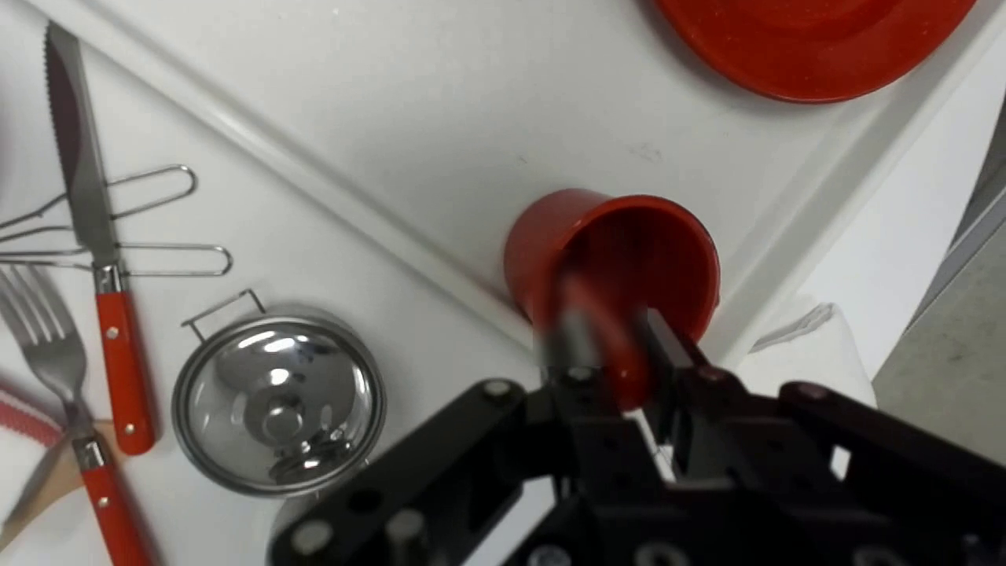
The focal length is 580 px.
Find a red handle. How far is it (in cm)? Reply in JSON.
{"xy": [120, 336], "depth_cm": 27.3}
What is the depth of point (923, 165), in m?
0.381
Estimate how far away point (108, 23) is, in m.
0.233
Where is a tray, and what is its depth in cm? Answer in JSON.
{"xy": [431, 108], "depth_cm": 29.2}
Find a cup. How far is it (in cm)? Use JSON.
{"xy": [609, 256], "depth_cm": 32.5}
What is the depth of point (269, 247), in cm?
28.9
